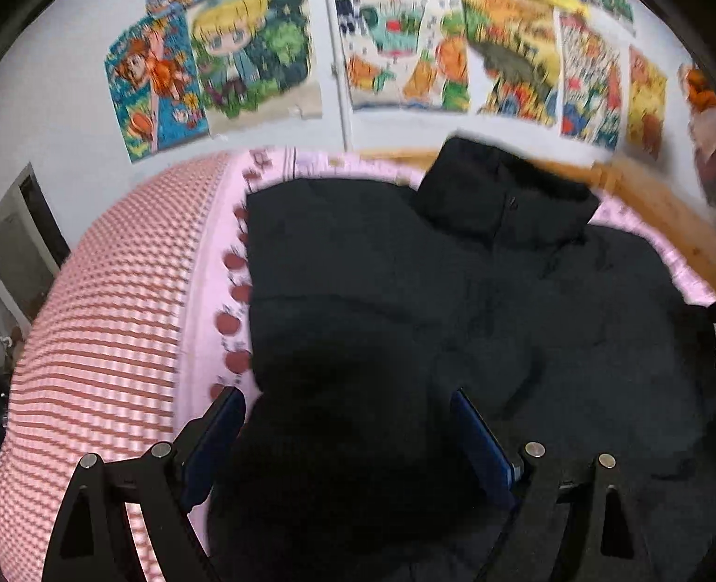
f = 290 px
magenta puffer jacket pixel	magenta puffer jacket not visible
